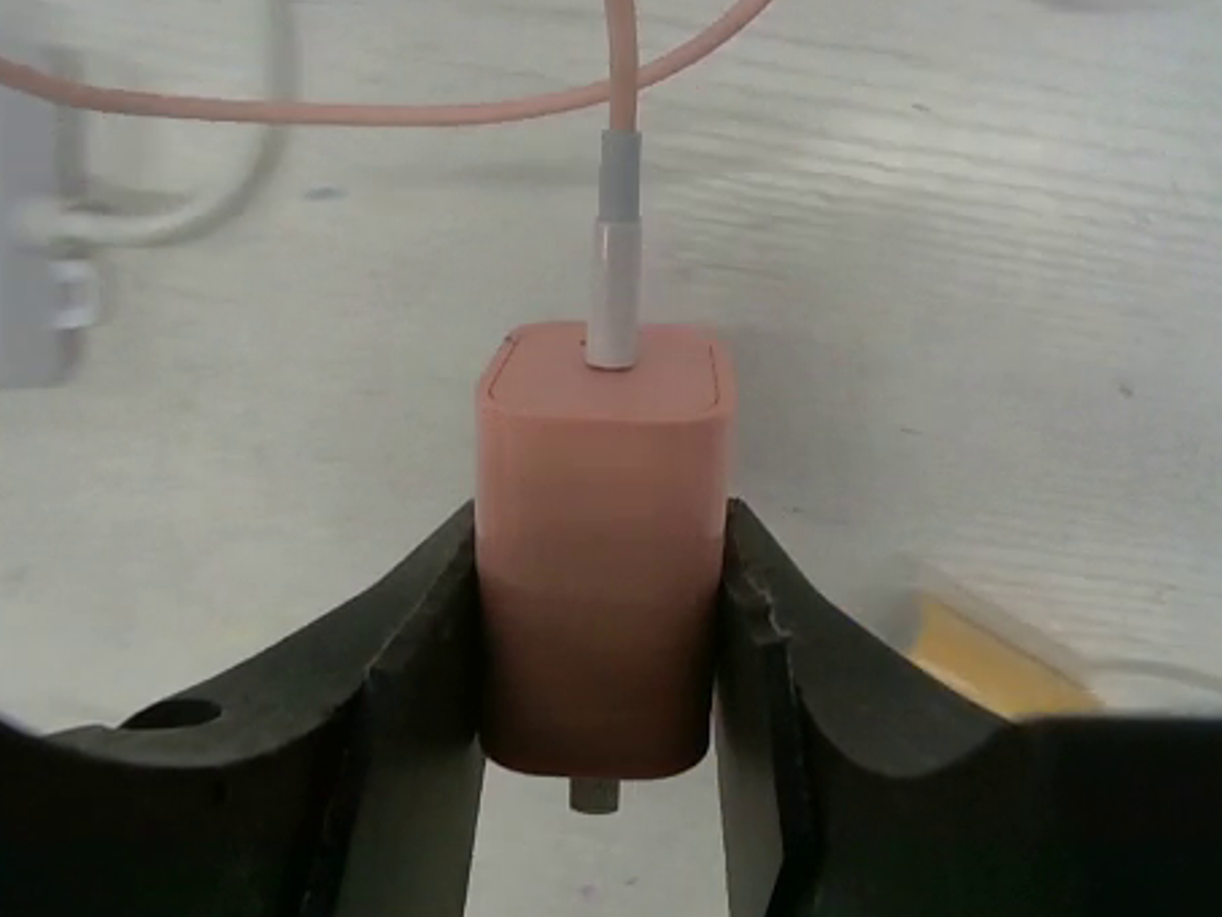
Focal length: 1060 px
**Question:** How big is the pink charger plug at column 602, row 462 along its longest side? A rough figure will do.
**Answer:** 2 inches

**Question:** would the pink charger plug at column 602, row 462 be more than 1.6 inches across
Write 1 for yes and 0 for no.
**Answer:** 0

